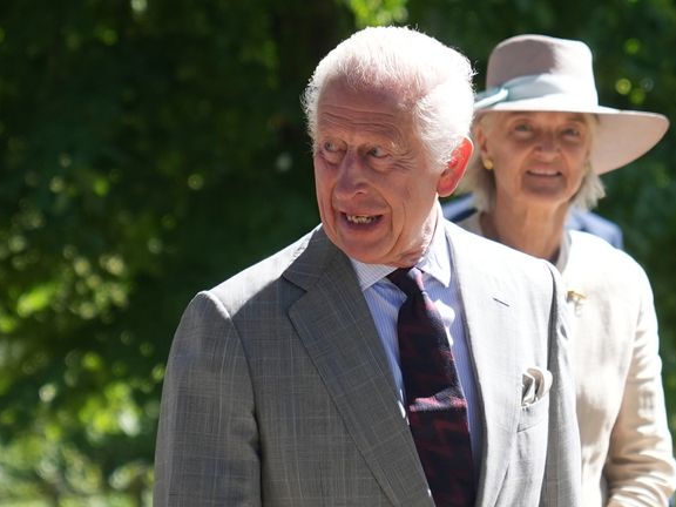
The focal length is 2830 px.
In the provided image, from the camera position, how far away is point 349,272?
4.62 metres

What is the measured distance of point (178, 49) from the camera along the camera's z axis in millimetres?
11955

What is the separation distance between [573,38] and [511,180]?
4569 mm

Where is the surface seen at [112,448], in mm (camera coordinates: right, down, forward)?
(-1071, 927, 13452)

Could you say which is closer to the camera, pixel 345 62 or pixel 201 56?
pixel 345 62

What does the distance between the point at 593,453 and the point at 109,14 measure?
663 cm

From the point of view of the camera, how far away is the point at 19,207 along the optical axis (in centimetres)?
1136

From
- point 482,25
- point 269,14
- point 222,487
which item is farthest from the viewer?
point 269,14

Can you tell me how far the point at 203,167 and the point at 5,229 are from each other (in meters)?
0.86

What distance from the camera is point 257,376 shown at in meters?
4.33

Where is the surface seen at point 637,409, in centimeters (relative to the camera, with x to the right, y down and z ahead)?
(64, 33, 608)

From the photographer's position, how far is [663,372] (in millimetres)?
11203

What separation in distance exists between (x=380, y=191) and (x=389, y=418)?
365 mm

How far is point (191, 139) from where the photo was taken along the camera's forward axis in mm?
11813

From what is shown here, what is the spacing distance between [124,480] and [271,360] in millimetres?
12469

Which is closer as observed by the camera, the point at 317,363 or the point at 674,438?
the point at 317,363

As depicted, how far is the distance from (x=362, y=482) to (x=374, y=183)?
48cm

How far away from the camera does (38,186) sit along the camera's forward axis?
10366 millimetres

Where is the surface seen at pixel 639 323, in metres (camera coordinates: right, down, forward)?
(0.67, 0.15, 6.26)

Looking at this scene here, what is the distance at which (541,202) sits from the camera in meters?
6.49

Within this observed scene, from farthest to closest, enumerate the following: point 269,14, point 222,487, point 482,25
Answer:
point 269,14 > point 482,25 > point 222,487

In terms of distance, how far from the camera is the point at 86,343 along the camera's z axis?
12.2 metres

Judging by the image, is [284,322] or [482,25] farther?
[482,25]
